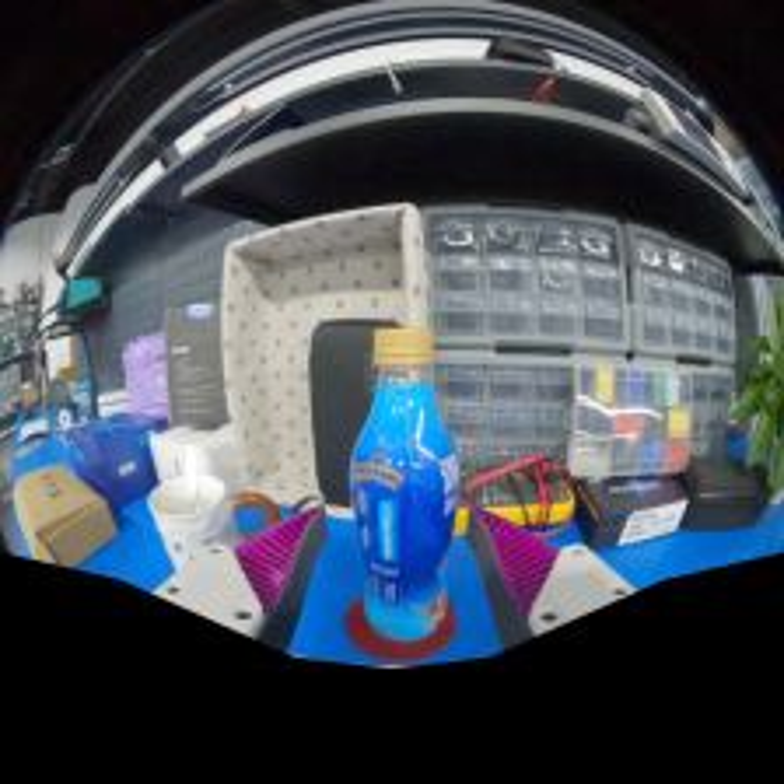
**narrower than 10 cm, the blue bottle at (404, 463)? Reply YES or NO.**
YES

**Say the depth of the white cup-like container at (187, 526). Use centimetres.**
The depth is 18.0 cm.

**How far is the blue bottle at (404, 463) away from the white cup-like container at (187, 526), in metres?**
0.186 m or so.

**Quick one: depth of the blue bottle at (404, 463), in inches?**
5.6 in.

